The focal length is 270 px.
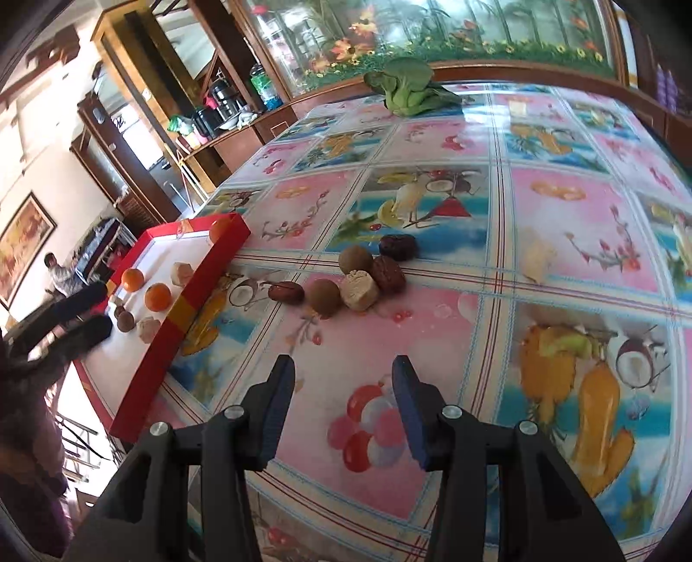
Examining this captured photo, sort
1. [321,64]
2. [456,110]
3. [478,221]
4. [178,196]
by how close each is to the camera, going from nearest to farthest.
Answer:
[478,221] → [456,110] → [321,64] → [178,196]

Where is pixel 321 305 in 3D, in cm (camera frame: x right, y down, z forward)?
(-1.3, 0.8, 16.3)

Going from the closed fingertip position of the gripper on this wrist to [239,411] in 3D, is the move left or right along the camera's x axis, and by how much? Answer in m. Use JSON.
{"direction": "left", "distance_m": 0.034}

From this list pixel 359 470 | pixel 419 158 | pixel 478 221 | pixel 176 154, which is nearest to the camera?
pixel 359 470

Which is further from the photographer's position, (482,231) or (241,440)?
(482,231)

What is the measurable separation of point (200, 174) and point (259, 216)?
2.040 m

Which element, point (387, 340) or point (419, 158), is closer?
point (387, 340)

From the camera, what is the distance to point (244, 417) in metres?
0.073

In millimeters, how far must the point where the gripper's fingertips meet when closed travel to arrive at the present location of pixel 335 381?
19

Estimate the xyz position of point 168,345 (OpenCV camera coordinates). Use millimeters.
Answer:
(-154, 47, 196)

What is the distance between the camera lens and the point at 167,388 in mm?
183

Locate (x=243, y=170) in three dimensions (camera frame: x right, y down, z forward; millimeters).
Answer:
(-183, -226, 432)

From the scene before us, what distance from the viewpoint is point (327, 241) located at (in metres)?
0.221

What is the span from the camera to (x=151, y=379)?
179mm

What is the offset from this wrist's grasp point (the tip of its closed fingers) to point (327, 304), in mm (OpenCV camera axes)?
(-10, -29, 34)

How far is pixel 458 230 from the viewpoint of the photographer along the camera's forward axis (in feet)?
0.574

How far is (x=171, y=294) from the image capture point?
0.844ft

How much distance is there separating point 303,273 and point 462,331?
126 mm

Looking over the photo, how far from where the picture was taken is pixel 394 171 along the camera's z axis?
0.251 meters

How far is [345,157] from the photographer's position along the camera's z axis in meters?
0.318

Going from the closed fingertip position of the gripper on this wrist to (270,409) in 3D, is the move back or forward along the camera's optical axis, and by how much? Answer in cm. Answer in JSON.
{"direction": "back", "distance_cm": 4.8}

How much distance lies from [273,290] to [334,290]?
0.052 m

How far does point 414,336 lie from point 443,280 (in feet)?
0.137

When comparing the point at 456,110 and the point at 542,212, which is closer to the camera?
the point at 542,212

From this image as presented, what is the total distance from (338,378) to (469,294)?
0.089 metres

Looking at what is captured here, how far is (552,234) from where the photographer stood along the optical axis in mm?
141

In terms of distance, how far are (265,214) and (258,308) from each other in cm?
14.5
